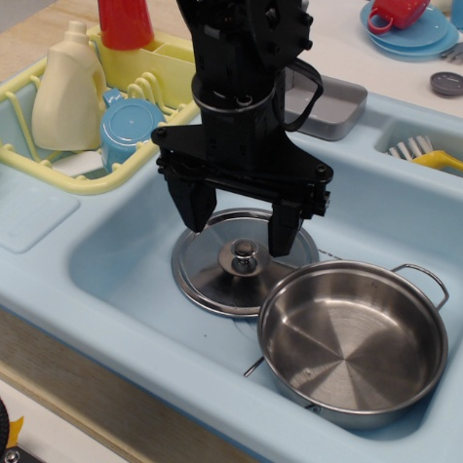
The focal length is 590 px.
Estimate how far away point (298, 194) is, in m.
0.308
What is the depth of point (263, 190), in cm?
32.0
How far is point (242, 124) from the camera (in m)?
0.280
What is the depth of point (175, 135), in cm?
32.3
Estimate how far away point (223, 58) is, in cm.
25.4
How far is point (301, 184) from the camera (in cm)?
30.8
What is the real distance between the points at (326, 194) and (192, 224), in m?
0.087
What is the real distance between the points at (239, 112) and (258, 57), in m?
0.028
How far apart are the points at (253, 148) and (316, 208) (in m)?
0.049
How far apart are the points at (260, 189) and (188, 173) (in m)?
0.041
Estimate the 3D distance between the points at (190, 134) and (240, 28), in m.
0.088
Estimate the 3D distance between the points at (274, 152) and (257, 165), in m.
0.013
